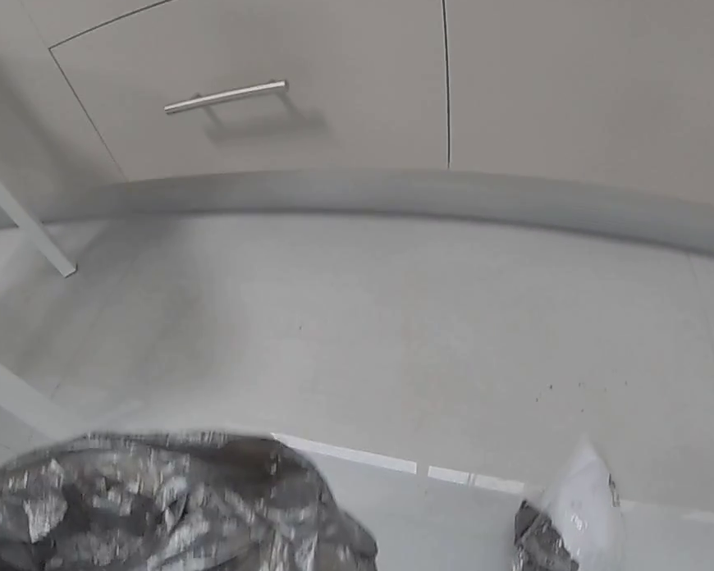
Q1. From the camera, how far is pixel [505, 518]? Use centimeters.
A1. 33.1 cm

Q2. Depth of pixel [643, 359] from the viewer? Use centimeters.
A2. 42.1 cm

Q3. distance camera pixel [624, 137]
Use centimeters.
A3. 39.5 cm

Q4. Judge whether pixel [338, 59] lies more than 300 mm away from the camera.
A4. yes

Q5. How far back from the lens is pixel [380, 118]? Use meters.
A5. 0.452 m

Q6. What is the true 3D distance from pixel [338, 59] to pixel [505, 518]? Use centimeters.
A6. 45.2 cm

